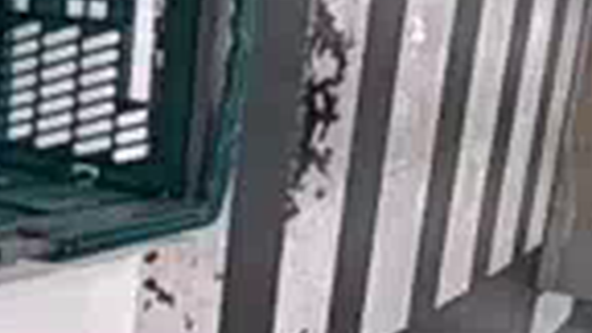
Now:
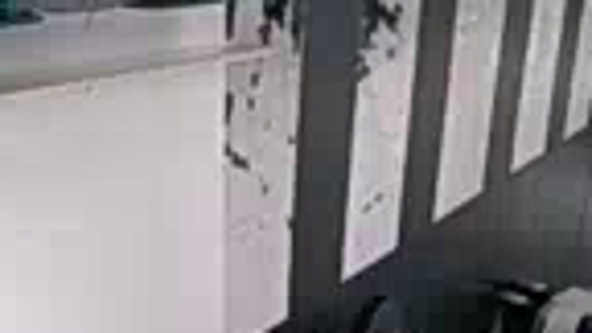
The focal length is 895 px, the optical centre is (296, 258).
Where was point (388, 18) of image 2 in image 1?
[318, 161]
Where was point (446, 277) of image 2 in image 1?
out of view
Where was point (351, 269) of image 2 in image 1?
out of view
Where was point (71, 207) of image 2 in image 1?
out of view
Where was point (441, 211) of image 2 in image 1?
out of view
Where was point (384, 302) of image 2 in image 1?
out of view
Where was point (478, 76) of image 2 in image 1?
[405, 216]
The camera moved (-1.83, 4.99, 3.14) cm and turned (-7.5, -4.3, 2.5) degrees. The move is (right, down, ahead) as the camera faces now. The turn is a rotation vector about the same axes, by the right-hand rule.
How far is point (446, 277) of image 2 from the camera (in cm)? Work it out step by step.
Match in image 1: out of view, so can't triangulate
Estimated depth ≈ 365.0 cm
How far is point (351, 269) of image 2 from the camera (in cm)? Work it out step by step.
Match in image 1: out of view, so can't triangulate
Estimated depth ≈ 280.7 cm
